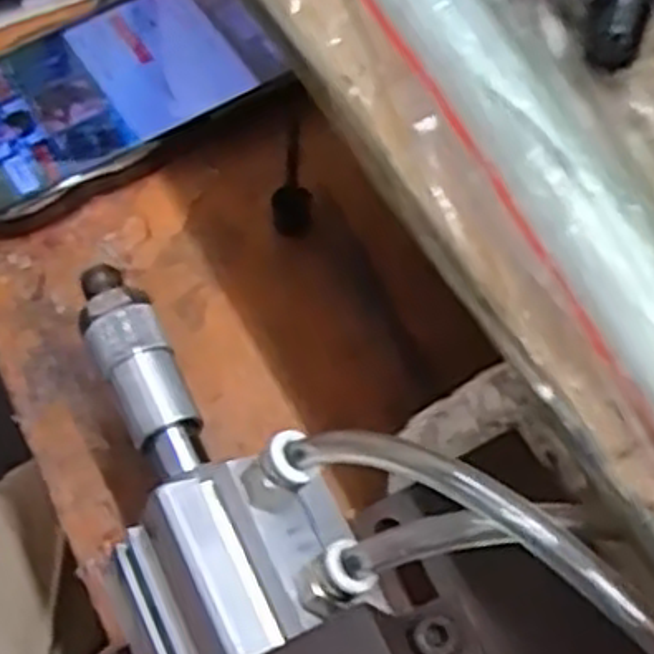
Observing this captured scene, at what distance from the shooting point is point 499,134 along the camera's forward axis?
0.258 metres

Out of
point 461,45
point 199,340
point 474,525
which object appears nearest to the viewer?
point 474,525

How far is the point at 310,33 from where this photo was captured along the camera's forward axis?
0.950 feet

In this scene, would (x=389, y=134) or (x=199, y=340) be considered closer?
(x=389, y=134)

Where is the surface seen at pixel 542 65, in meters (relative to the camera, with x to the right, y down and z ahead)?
(0.054, -0.065, 0.273)

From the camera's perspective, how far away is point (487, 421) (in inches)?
13.31

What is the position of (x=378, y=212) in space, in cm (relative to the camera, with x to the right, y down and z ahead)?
(1.9, -4.2, 39.8)

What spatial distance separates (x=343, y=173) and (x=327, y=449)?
168mm

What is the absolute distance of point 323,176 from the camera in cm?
40.3

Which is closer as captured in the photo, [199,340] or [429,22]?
[429,22]

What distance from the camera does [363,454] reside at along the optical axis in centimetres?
25.2

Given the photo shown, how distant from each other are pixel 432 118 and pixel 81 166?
193 millimetres

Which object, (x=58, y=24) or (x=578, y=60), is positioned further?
(x=58, y=24)

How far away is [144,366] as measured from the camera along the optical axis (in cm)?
31.1

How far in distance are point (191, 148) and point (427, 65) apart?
17.5 centimetres

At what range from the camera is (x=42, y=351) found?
39.1 centimetres

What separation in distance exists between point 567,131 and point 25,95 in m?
0.249

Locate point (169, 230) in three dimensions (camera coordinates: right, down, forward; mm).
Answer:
(-62, -38, 417)

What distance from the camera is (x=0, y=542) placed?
52.4 centimetres

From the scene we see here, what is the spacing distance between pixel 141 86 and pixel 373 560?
25.2 centimetres

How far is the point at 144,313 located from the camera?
317 mm

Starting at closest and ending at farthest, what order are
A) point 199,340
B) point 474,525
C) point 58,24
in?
point 474,525 → point 199,340 → point 58,24

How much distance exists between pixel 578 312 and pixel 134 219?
0.733 feet
